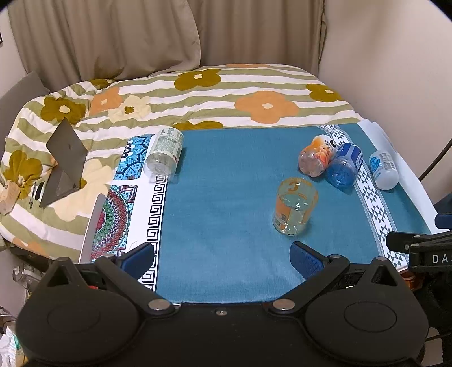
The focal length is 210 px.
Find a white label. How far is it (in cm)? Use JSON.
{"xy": [165, 152], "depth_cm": 37.4}
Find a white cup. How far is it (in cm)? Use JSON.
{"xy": [384, 169], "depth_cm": 34.1}
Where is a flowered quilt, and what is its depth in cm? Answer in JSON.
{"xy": [197, 93], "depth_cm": 95.4}
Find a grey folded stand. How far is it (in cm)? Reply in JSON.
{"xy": [63, 166], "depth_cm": 58.6}
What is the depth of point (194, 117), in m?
0.848
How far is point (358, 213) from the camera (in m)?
0.343
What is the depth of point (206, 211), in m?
0.363
